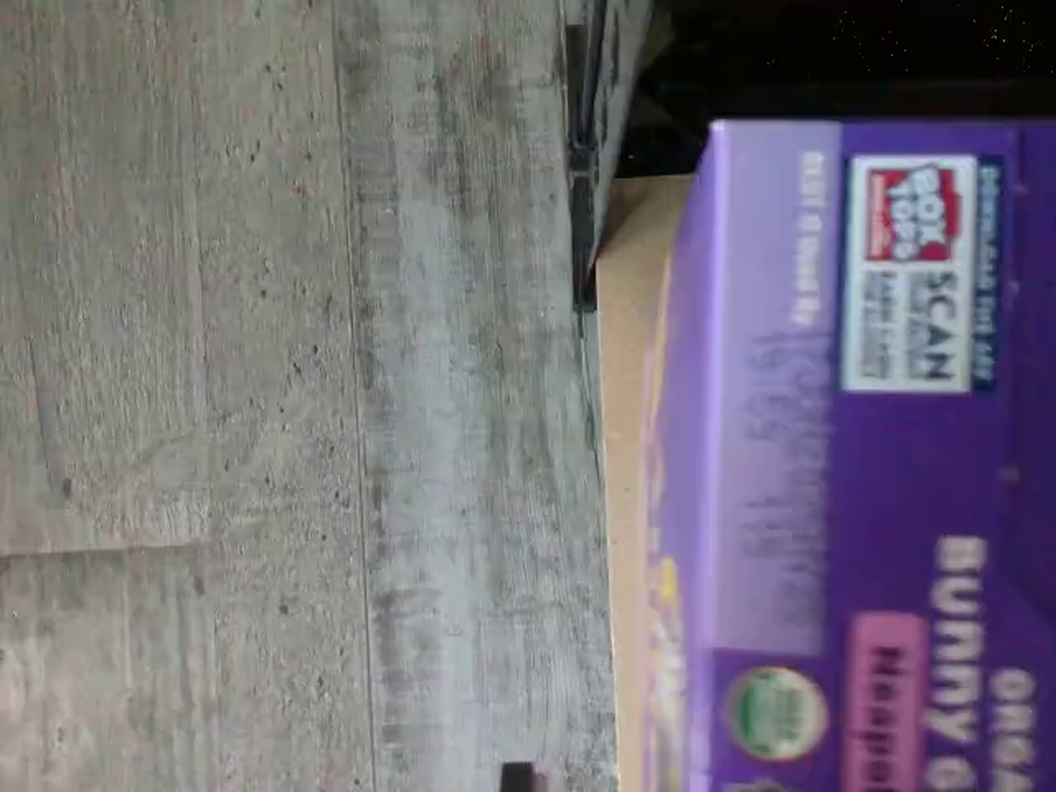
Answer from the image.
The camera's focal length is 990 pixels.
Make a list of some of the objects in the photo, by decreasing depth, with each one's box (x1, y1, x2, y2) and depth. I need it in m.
brown cardboard box: [597, 177, 691, 792], 0.306 m
black plastic crate: [568, 0, 1056, 309], 0.247 m
purple snack box: [644, 122, 1056, 792], 0.105 m

